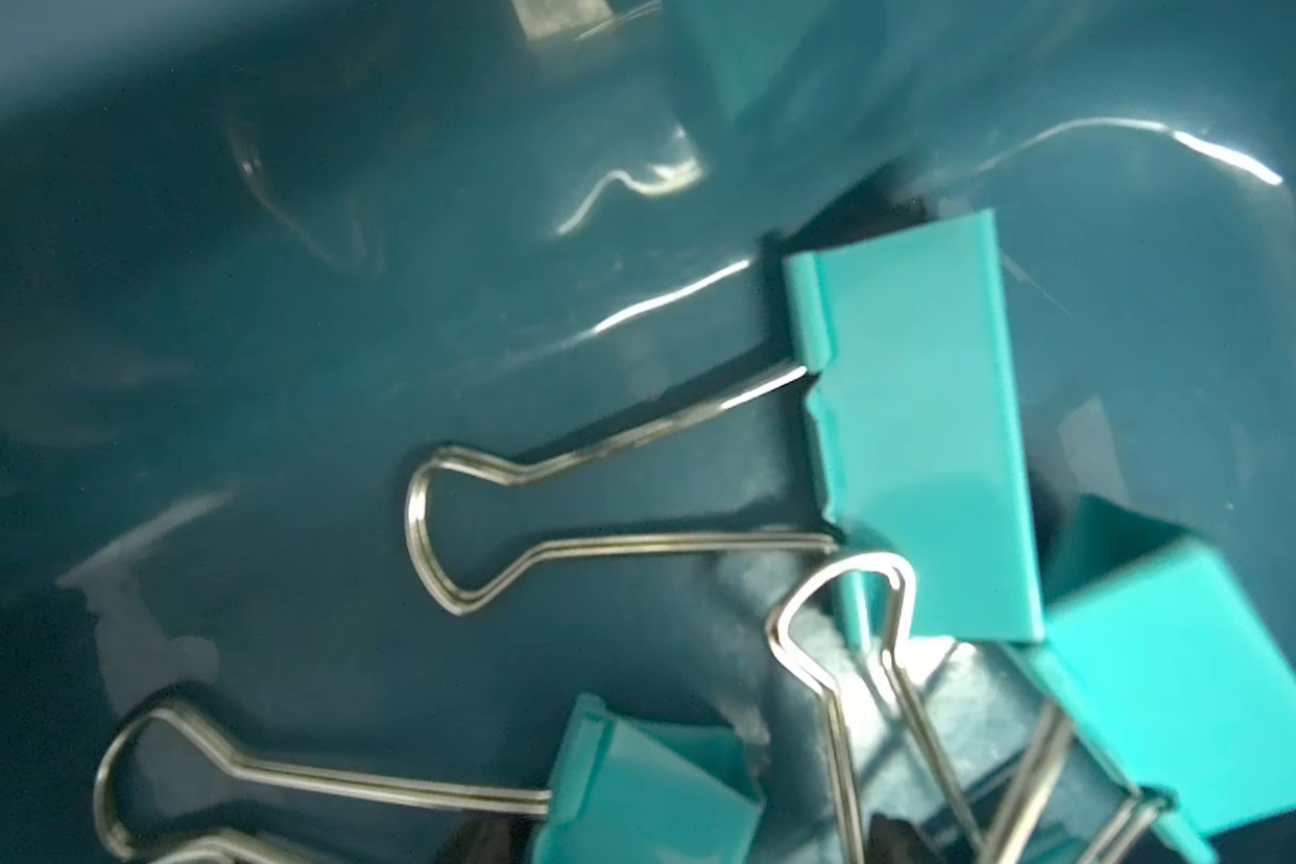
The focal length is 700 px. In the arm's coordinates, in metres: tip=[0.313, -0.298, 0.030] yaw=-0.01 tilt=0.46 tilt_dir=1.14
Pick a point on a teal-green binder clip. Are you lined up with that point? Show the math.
Teal-green binder clip: pixel (640, 847)
Going straight down, the gripper lands at: (678, 821)
Error right in the image ≈ -0.006 m
Error up in the image ≈ 0.004 m
Image right, in the arm's axes = (cos(yaw), sin(yaw)) = (cos(-0.01), sin(-0.01)) = (1.000, -0.010)
Image up, in the arm's axes = (-sin(yaw), cos(yaw)) = (0.010, 1.000)
Move = error right * image right + error up * image up = -0.006 * (1.000, -0.010) + 0.004 * (0.010, 1.000) = (-0.006, 0.004) m
Target = tip + move = (0.313, -0.298) + (-0.006, 0.004) = (0.307, -0.294) m
Length of the move = sqrt((-0.006)^2 + 0.004^2) = 0.007 m
Lined up (within 0.02 m)? 0.007 < 0.02, so yes
